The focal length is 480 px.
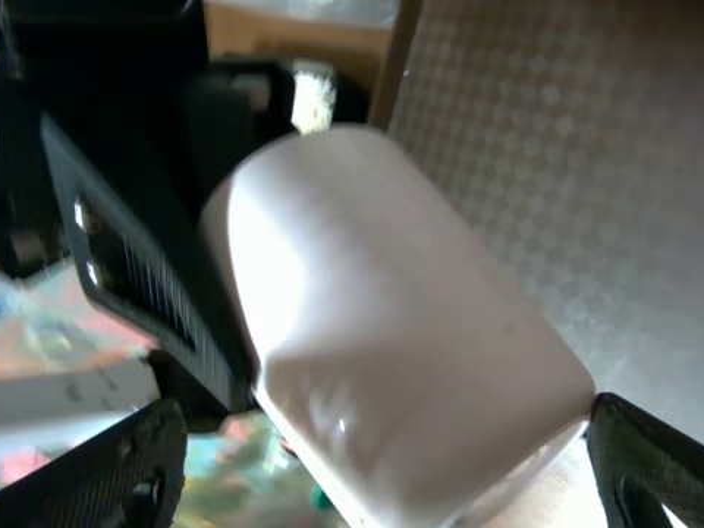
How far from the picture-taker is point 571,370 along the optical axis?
0.09 metres

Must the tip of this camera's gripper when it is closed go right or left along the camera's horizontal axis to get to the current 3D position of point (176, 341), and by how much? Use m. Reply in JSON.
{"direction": "left", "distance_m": 0.047}

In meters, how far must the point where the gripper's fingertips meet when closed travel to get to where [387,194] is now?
0.05

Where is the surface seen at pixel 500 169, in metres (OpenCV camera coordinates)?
(0.108, -0.068, 0.338)

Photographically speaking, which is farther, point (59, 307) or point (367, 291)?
point (59, 307)

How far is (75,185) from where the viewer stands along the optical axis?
11.9 cm

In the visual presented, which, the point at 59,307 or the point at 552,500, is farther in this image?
the point at 59,307

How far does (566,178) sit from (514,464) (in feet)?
0.86

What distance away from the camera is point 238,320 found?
10.6cm

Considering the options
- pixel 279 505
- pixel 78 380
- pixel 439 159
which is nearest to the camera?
pixel 439 159

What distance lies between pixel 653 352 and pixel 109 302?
0.27m

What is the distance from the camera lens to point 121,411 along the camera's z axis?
417 mm

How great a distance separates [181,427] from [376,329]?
1.77 inches

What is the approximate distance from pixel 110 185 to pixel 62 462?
6.2 centimetres

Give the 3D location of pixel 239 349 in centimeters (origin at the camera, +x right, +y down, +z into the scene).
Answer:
(-2.4, 1.8, 10.3)

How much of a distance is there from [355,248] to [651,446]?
0.207ft

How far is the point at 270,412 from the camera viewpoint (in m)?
0.10

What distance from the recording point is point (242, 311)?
106mm

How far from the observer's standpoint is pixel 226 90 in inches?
5.34

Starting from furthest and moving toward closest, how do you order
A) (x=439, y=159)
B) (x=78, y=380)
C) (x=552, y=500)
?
1. (x=78, y=380)
2. (x=439, y=159)
3. (x=552, y=500)

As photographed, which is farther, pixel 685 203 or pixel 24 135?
pixel 685 203

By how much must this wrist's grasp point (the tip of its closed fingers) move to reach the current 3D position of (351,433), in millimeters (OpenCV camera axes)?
(-5, -4, -9)

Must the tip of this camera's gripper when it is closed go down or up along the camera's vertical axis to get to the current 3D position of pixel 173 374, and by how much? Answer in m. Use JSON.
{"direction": "down", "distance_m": 0.074}

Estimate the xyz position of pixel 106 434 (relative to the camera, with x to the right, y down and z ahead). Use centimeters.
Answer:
(-3.9, 2.7, 7.7)

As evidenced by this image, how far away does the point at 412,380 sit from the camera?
0.278 ft

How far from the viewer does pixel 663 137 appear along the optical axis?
25.6 cm

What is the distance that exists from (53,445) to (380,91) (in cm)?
39.1
